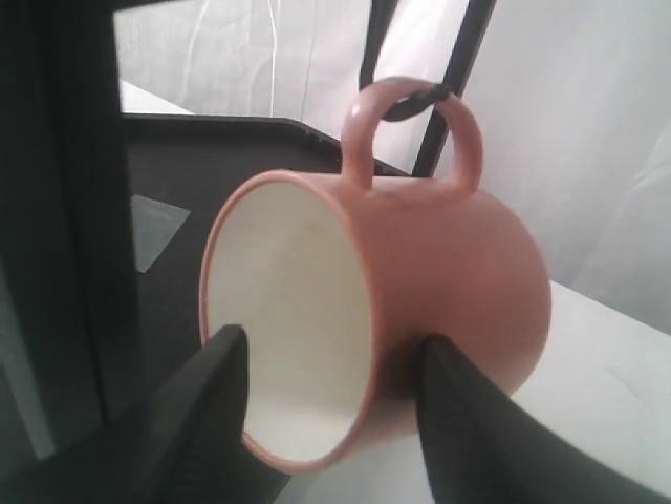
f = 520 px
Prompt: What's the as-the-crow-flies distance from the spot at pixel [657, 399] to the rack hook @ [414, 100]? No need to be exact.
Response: 427 mm.

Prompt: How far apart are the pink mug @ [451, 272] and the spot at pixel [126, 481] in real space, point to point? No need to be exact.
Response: 93 mm.

